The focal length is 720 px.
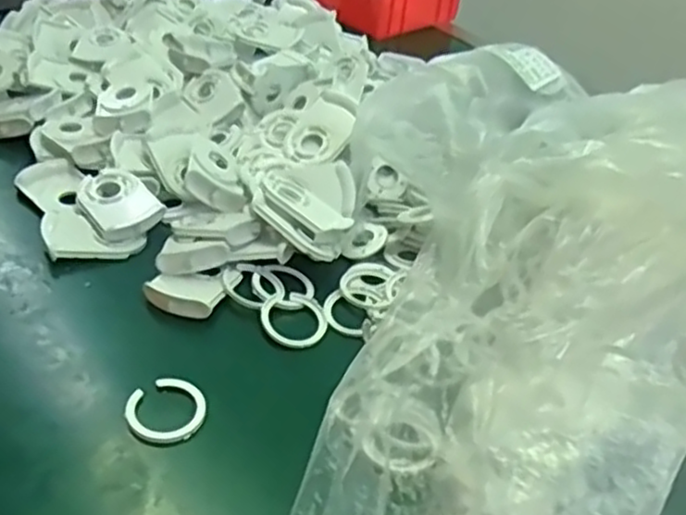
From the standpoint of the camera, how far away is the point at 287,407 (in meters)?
0.510

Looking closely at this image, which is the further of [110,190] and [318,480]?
[110,190]

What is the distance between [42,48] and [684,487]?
0.762 m

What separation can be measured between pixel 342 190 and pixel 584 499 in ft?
1.160

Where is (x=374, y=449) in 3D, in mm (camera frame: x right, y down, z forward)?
(19, 115, 432)

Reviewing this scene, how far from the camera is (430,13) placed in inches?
45.95

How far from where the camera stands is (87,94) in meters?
0.762

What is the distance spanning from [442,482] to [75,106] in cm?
56.0

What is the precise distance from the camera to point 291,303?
0.573m

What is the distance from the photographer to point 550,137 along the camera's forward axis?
1.725ft

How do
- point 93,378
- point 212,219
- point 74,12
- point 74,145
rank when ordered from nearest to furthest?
point 93,378, point 212,219, point 74,145, point 74,12

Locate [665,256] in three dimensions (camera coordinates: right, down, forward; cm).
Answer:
(20.8, -0.1, 47.4)

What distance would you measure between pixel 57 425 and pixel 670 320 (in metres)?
0.384

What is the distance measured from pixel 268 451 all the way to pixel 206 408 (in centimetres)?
5.1

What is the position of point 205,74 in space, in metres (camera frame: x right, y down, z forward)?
(-0.156, -0.206, 0.809)

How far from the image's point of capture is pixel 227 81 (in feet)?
2.580

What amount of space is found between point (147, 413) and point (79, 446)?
0.158 ft

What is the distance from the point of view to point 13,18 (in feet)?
2.913

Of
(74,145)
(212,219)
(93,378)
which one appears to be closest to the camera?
(93,378)

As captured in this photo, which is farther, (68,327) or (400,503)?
(68,327)

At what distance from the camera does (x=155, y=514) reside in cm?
41.4

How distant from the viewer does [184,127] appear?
687 mm

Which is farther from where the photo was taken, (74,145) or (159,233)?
(74,145)
